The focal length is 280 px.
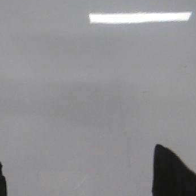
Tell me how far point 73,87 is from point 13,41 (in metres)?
0.096

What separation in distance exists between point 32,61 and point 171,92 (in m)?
0.176

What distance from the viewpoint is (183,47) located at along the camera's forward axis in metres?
0.337

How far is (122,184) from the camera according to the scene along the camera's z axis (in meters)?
0.359

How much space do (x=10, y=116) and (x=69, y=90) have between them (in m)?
0.092

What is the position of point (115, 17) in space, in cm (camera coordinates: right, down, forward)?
(2.1, -9.6, 33.8)

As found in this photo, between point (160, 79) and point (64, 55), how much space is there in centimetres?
12.0

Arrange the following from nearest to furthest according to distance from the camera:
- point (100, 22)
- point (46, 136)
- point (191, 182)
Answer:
1. point (191, 182)
2. point (100, 22)
3. point (46, 136)

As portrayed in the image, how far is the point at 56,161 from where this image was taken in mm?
367

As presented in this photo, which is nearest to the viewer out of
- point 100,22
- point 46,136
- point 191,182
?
point 191,182

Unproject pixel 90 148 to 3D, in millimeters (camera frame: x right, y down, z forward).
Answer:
(-10, 65, 358)

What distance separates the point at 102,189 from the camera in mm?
362

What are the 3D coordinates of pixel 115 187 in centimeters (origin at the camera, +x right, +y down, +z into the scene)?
(2.3, 11.5, 36.0)

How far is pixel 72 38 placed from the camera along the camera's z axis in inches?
13.50

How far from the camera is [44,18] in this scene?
13.45 inches

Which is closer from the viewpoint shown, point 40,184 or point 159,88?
point 159,88

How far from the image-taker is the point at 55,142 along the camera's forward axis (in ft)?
1.199

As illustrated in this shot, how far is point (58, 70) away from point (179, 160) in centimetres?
25.6

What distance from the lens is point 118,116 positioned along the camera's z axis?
35.0 cm

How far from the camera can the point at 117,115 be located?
35.0 centimetres

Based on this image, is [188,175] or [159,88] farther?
[159,88]

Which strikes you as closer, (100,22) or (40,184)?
(100,22)
